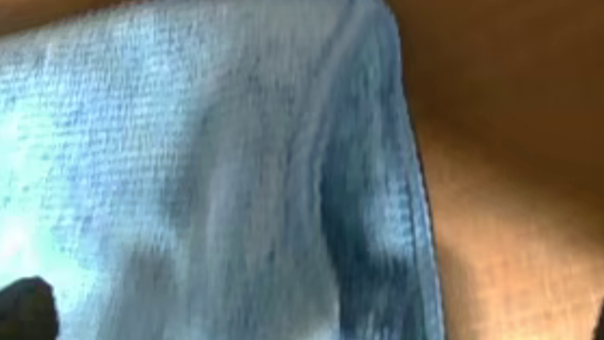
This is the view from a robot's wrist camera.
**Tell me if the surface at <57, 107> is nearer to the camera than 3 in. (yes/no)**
no

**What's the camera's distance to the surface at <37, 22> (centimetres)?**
16.7 cm

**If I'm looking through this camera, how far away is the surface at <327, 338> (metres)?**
0.121 m

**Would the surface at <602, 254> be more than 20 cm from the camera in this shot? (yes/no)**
no

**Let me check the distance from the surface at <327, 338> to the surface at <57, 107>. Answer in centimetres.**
6.7 cm

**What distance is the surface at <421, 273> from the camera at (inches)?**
4.9 in

